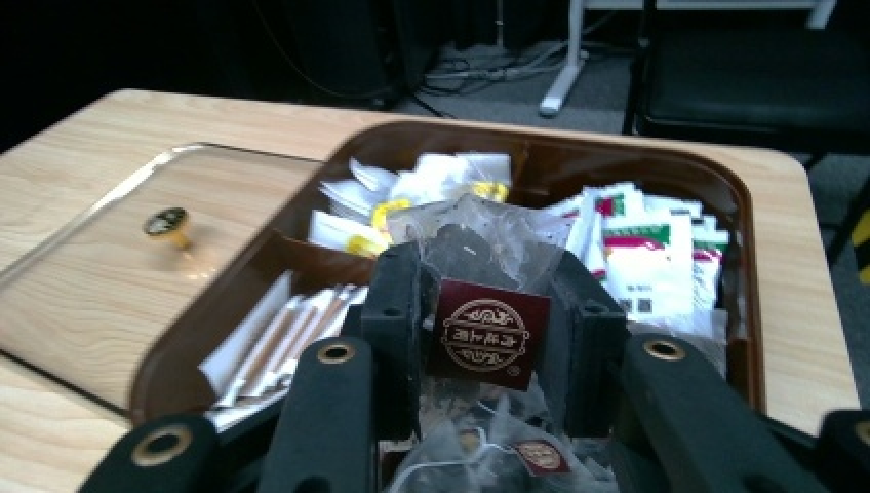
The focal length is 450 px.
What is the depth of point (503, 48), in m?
2.03
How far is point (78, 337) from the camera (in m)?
0.31
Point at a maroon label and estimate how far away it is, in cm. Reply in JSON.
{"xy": [491, 321], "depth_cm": 8.7}
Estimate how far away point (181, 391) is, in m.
0.22
